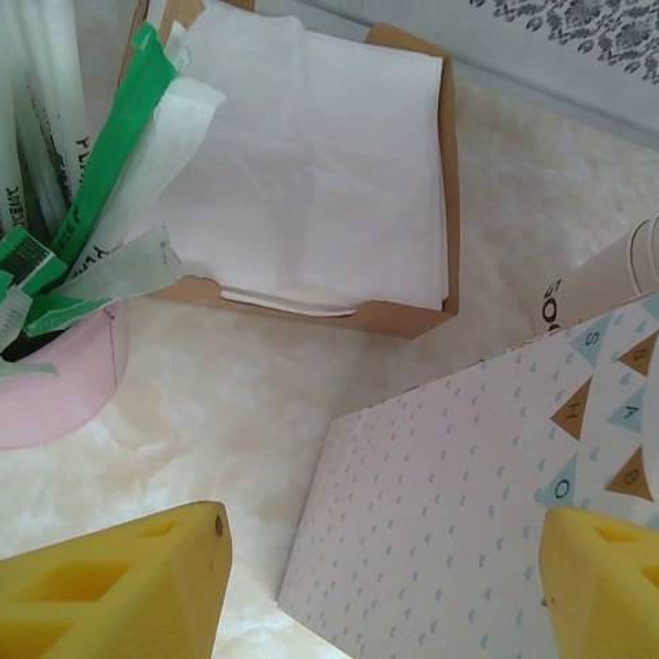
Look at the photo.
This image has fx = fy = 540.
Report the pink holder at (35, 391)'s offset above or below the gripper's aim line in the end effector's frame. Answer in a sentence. Move the gripper 2.7cm down.
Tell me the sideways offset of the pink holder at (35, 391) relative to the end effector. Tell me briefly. 12.1cm to the left, more or less.
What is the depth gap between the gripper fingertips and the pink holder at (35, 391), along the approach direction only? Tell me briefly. Roughly 8.6cm.
